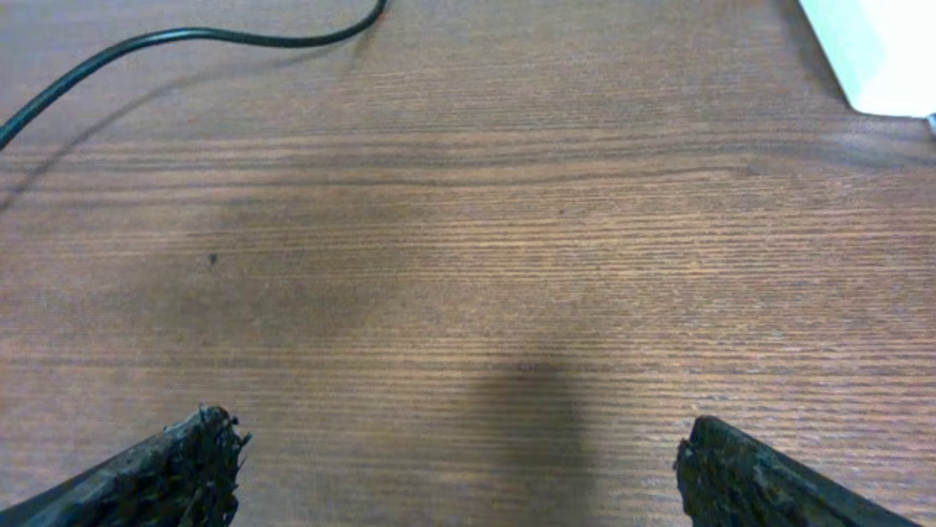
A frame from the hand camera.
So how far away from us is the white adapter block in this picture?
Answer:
16.8cm
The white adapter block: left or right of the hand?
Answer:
right
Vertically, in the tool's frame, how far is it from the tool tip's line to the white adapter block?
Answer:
up 7.6cm
